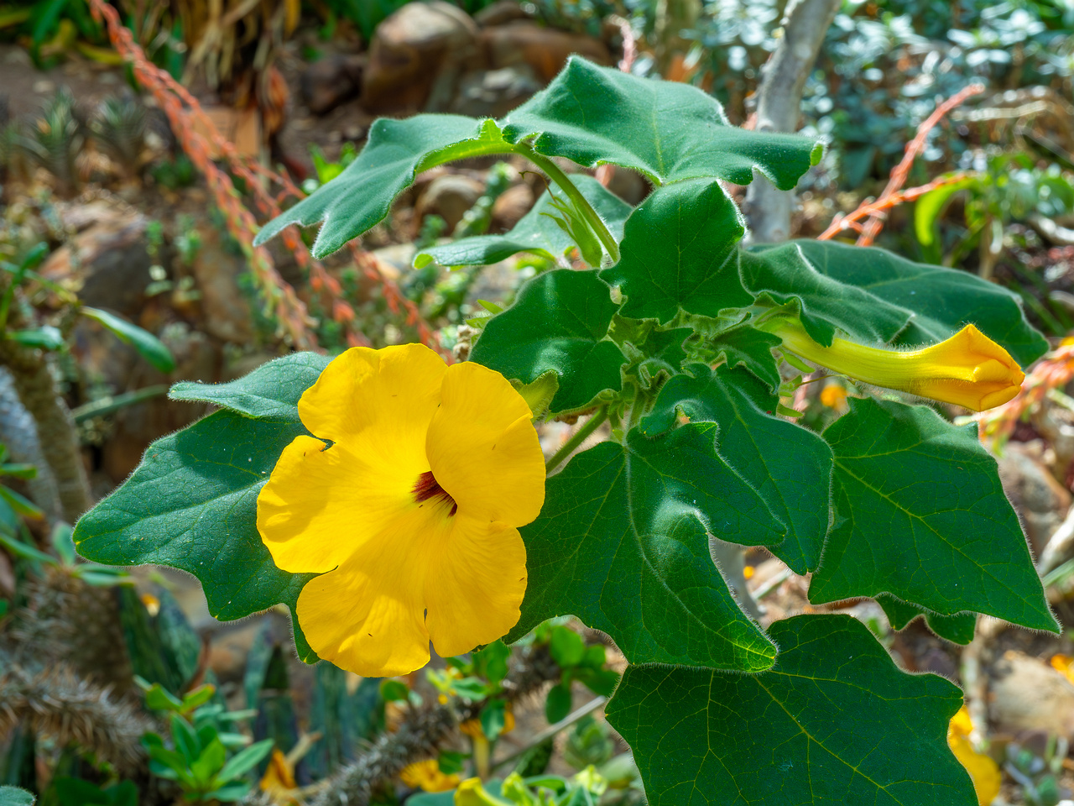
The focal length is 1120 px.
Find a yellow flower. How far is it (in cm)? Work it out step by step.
Pixel: (406, 509)
Opposite edges: (380, 676), (425, 348)
Span in pixels = sqrt((425 - 380)^2 + (676 - 348)^2) = 331 px
True span ≈ 6.4 cm
Distance from the camera = focal length * true span / span in pixels = 1120 * 6.4 / 331 = 21.7 cm
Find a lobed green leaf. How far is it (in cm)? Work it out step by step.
Pixel: (647, 551)
Opposite edges: (565, 468), (763, 667)
Span in pixels = sqrt((763 - 565)^2 + (667 - 468)^2) = 281 px
True span ≈ 5.3 cm
Distance from the camera = focal length * true span / span in pixels = 1120 * 5.3 / 281 = 21.1 cm
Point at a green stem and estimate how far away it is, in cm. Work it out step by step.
Pixel: (574, 198)
Opposite edges: (520, 143), (617, 261)
Span in pixels = sqrt((617 - 520)^2 + (261 - 143)^2) = 153 px
True span ≈ 3.6 cm
Distance from the camera = focal length * true span / span in pixels = 1120 * 3.6 / 153 = 26.4 cm
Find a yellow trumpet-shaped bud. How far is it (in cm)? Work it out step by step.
Pixel: (920, 368)
Opposite edges: (766, 328), (1021, 379)
Span in pixels = sqrt((1021 - 766)^2 + (379 - 328)^2) = 260 px
True span ≈ 5.6 cm
Distance from the camera = focal length * true span / span in pixels = 1120 * 5.6 / 260 = 24.1 cm
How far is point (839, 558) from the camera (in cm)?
23.3
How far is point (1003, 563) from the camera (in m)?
0.227
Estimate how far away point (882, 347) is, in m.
0.254
